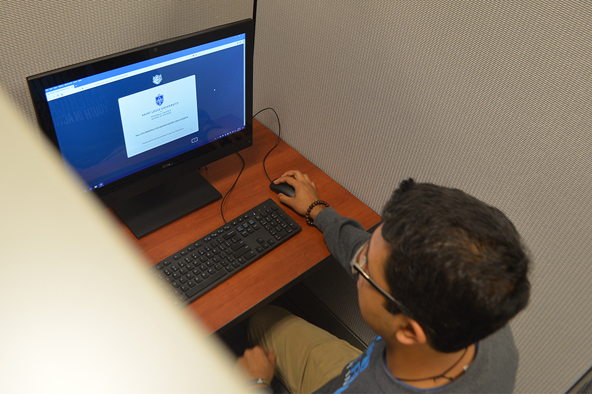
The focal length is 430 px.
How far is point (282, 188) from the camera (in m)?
1.21
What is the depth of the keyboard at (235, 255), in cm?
102.1
